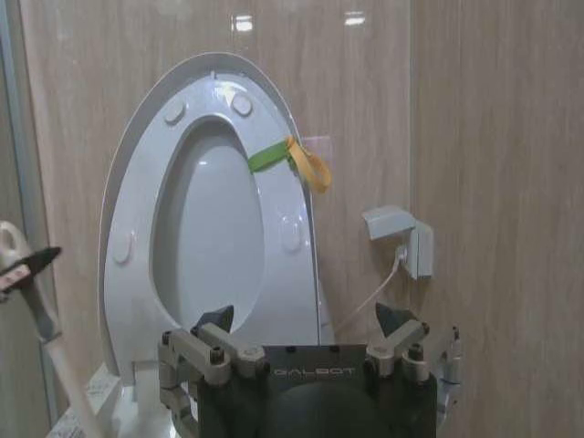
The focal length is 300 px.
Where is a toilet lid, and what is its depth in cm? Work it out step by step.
Pixel: (202, 234)
Opposite edges: (101, 222), (309, 203)
Size in the image = √((309 − 101)² + (222 − 203)²) = 209 px
Real size ≈ 38.3 cm
Distance = focal length × real size / size in the image = 300 × 38.3 / 209 = 55.0 cm
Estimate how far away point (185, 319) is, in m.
0.565
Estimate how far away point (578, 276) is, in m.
0.353
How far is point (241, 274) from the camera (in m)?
0.580
